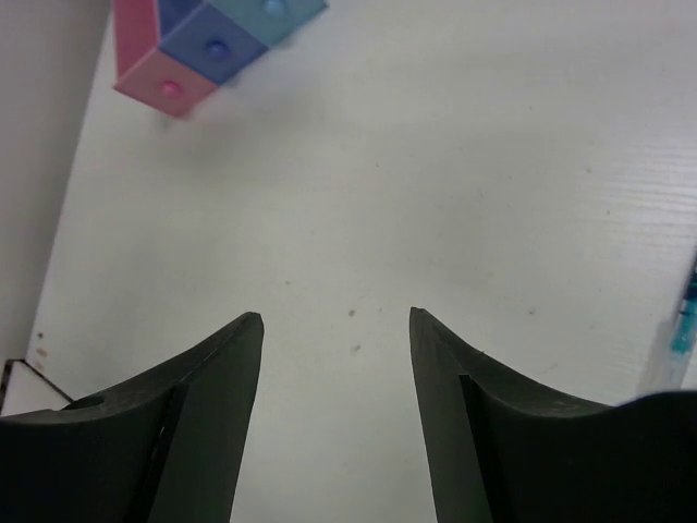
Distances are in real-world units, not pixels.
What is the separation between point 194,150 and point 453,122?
29.4 centimetres

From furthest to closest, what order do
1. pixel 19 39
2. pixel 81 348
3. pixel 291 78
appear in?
pixel 19 39
pixel 81 348
pixel 291 78

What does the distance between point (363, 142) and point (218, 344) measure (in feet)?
0.88

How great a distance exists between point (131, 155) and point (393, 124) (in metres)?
0.38

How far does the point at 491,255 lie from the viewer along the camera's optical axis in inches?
10.93

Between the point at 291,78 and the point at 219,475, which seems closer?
the point at 219,475

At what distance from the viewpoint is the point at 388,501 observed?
29.1cm

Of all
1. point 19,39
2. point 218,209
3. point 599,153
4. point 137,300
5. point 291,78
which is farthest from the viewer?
point 19,39

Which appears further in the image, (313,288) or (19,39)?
(19,39)

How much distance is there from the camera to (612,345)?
0.23m

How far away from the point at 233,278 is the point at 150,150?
0.23 meters

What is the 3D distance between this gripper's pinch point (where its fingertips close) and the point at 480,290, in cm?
15.7

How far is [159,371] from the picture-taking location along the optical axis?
0.09m

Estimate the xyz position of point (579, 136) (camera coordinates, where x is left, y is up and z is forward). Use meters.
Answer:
(-0.139, 0.078, 0.259)

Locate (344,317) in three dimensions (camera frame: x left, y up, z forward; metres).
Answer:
(0.005, -0.041, 0.331)

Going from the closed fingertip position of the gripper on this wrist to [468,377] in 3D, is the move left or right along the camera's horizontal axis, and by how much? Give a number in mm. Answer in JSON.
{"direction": "right", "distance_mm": 29}

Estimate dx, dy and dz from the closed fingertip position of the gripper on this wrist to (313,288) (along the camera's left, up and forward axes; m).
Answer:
(0.025, 0.000, 0.203)

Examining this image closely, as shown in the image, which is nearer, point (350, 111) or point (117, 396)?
point (117, 396)

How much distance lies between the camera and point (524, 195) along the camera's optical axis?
0.892 ft

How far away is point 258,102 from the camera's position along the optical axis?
0.42m

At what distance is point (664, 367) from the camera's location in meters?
0.22

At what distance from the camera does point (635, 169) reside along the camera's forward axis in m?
0.24

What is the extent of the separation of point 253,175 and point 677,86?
1.068ft

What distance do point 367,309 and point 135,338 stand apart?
302 mm

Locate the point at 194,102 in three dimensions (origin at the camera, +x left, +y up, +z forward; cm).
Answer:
(17.4, 18.0, 47.6)

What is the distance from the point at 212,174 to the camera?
445mm

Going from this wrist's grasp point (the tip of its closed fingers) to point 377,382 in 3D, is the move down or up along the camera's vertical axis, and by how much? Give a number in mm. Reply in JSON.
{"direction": "down", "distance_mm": 65}
